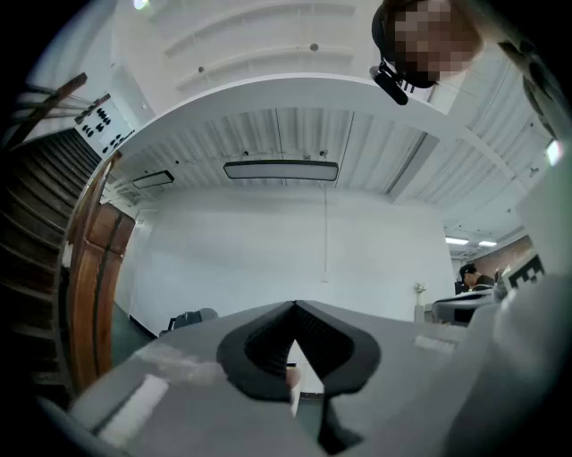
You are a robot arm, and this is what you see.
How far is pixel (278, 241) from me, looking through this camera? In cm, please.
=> 157.0
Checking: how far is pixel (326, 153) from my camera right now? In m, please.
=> 1.359
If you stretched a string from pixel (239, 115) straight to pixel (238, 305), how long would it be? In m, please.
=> 1.971
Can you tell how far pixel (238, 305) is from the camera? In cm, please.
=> 129.1
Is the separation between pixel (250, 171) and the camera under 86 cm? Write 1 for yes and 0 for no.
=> 0
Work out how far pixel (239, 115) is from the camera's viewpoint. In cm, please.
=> 104.2
